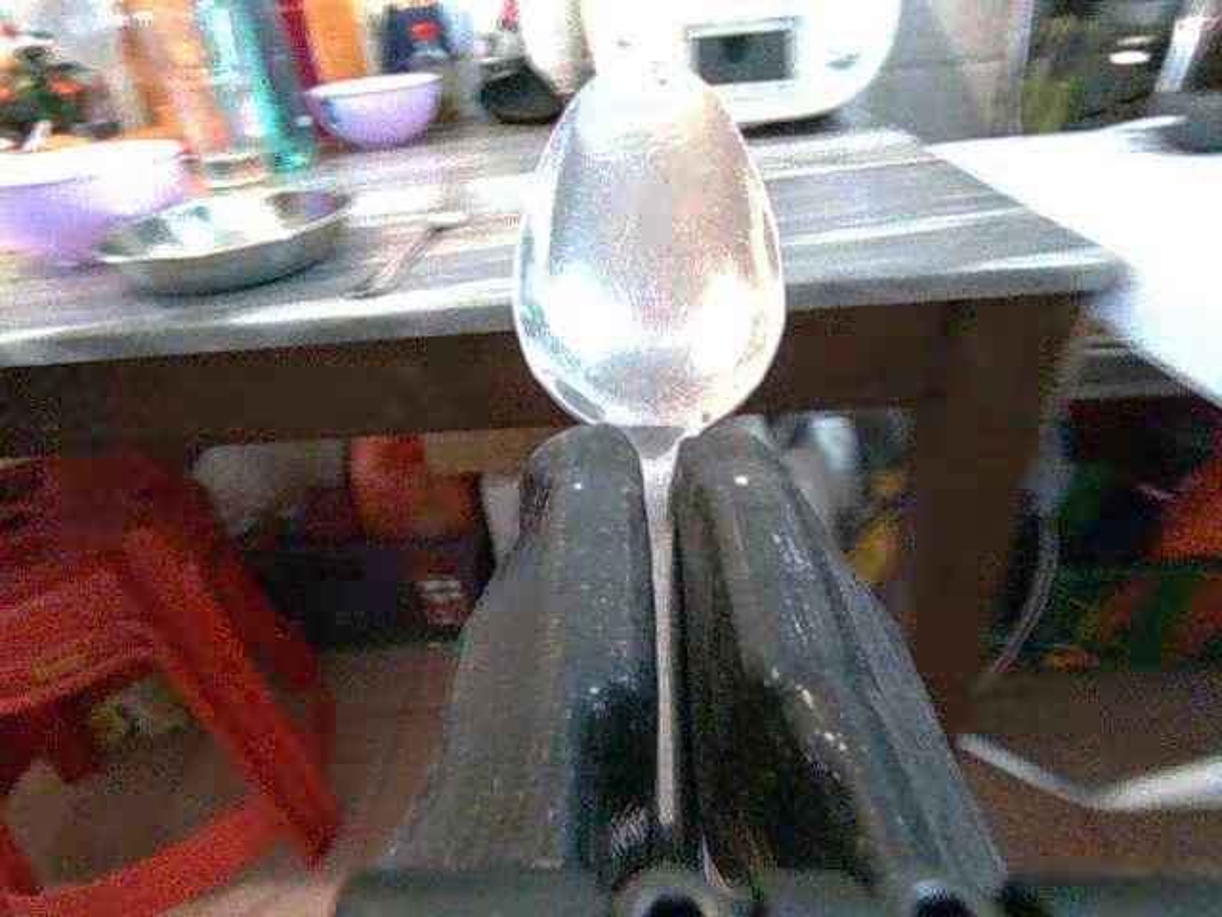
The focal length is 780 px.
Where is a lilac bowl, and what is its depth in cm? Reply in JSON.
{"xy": [388, 109], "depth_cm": 82.5}
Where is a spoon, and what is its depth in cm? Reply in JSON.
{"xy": [652, 291], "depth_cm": 11.7}
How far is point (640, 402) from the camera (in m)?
0.12
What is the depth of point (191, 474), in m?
0.85
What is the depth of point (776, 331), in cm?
11.8
